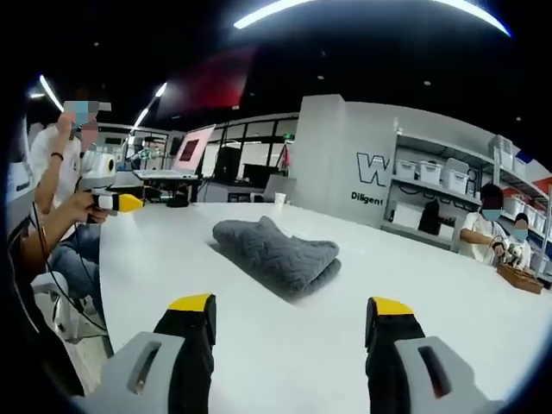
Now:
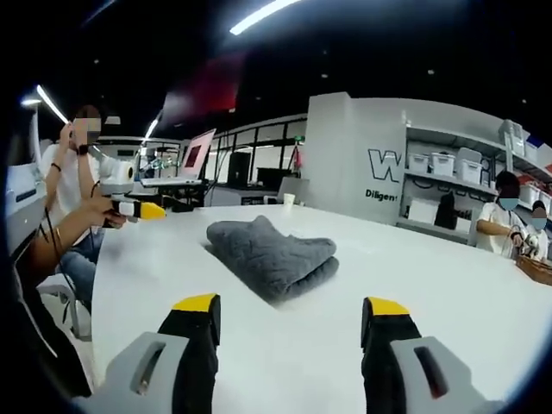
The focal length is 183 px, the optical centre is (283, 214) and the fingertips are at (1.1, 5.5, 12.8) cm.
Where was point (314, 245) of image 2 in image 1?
[320, 247]
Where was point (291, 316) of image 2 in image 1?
[299, 315]
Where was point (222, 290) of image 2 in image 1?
[232, 290]
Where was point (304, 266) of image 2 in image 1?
[317, 267]
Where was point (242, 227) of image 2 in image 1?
[251, 227]
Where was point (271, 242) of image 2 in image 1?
[283, 244]
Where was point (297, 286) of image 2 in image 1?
[310, 286]
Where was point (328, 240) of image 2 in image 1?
[332, 242]
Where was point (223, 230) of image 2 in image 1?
[233, 230]
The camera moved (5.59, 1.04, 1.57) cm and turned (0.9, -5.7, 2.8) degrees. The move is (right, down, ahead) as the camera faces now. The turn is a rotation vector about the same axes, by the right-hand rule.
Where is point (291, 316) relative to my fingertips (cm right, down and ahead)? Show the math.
In image 1: (299, 315)
Lens distortion: too large to triangulate
Depth: about 20.7 cm
Right of the camera: about 0.9 cm
Down from the camera: about 12.9 cm
From the fingertips = (right, down, depth) - fingertips = (0.9, 12.9, 20.7) - (1.1, 5.5, 12.8) = (-0.2, 7.4, 7.9) cm
Would closing now pinch that exact spot? no
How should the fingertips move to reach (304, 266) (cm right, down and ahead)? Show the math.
In image 1: (317, 267)
Lens distortion: small
Without the rotation = (317, 267) rotated by (-0.9, 5.7, -2.8) degrees = (339, 269)
Disparity in x = 339 - 304 = 35 px
Pixels from centre = 339 - 283 = 56 px
Depth = (focal length * move right - pixels from centre * move ahead) / disparity = (183 * 5.59 - 56 * 1.57) / 35 = (1022.97 - 87.92) / 35 = 935.05 / 35 = 26.7 cm
Right of the camera: about 3.0 cm
Down from the camera: about 7.8 cm
From the fingertips = (right, down, depth) - fingertips = (3.0, 7.8, 26.7) - (1.1, 5.5, 12.8) = (1.9, 2.3, 13.9) cm
Would closing now pinch that exact spot? no
